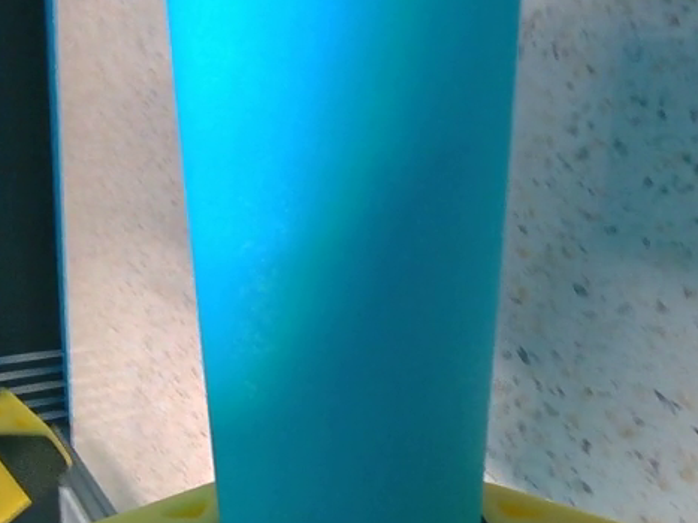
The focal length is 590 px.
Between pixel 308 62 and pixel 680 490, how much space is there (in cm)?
14.0

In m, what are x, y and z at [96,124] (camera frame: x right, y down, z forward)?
(-0.204, -0.110, 0.474)

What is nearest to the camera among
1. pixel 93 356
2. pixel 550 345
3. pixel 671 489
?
pixel 671 489

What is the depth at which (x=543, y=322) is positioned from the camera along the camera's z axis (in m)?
0.164

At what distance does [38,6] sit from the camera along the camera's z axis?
0.585m

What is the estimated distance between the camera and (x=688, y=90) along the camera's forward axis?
133 mm

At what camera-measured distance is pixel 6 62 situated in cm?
57.6

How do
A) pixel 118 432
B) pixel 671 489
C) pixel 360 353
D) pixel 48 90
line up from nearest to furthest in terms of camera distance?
pixel 360 353, pixel 671 489, pixel 118 432, pixel 48 90

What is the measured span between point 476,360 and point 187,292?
310mm

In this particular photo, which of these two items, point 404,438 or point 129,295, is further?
point 129,295

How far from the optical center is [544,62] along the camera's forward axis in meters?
0.160

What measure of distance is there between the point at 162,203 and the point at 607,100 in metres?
0.291

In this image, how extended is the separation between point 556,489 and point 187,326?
0.818 ft

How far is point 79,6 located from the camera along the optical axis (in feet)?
1.606

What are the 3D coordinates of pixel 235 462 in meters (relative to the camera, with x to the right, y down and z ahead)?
(-0.012, 0.022, 0.062)

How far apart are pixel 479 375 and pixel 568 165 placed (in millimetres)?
110

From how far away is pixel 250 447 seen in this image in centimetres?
6.0

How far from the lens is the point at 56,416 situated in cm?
64.5

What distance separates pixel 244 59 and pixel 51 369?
68.5cm

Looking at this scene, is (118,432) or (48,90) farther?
(48,90)

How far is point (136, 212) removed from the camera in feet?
1.353

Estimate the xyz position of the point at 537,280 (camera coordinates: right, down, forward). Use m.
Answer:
(0.053, 0.005, 0.165)
